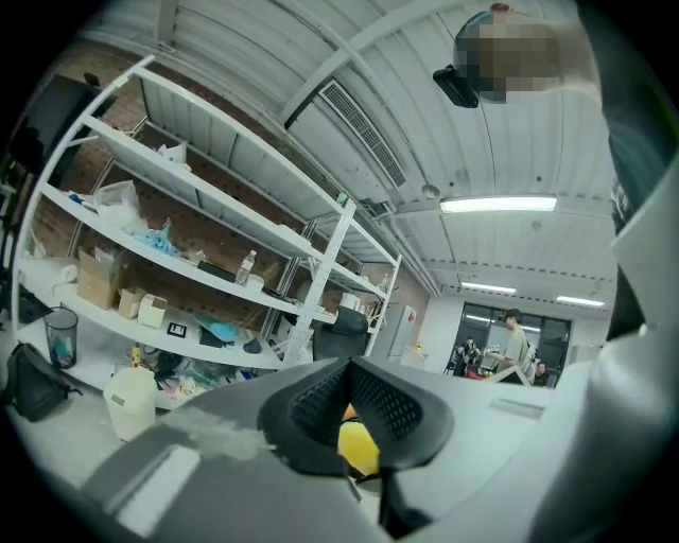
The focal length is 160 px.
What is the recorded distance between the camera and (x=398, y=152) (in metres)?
1.43

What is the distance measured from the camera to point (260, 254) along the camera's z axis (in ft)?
4.58

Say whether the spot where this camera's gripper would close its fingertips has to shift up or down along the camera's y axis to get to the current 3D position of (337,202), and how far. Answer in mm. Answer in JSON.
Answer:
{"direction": "up", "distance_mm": 651}

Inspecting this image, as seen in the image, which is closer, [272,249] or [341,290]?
[272,249]

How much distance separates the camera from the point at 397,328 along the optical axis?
2226 millimetres

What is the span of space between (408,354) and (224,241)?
9.423ft

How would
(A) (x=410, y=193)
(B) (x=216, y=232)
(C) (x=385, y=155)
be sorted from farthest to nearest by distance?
1. (A) (x=410, y=193)
2. (C) (x=385, y=155)
3. (B) (x=216, y=232)

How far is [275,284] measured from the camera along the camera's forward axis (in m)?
1.52

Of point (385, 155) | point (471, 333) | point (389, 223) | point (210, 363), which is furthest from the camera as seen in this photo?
point (471, 333)

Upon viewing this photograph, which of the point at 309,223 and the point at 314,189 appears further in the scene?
the point at 309,223

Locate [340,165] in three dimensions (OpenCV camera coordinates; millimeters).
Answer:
(-36, -1184, 1543)

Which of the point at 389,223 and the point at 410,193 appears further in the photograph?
the point at 389,223

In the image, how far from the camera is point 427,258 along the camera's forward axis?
10.900ft

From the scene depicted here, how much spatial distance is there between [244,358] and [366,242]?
1.40 m

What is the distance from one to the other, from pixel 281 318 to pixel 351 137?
75.28 inches

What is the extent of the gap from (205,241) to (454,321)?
5394mm

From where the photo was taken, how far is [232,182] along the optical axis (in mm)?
1132

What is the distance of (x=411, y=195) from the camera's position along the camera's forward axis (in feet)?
6.42

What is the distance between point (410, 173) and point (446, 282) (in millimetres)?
3500

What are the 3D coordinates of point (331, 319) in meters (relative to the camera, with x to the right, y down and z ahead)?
(-0.096, 0.365, 1.271)

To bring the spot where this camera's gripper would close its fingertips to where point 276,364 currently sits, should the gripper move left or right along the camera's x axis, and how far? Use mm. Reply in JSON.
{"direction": "left", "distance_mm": 461}

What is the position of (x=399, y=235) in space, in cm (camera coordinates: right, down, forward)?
(84.2, -58.6, 229.9)

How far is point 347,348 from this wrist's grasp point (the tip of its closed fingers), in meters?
1.00

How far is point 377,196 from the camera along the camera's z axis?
1.80m

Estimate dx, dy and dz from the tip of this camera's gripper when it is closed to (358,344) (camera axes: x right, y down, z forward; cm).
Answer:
(9.7, 44.6, 98.7)

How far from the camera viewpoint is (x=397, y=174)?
4.875 ft

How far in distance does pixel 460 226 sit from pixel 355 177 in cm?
170.3
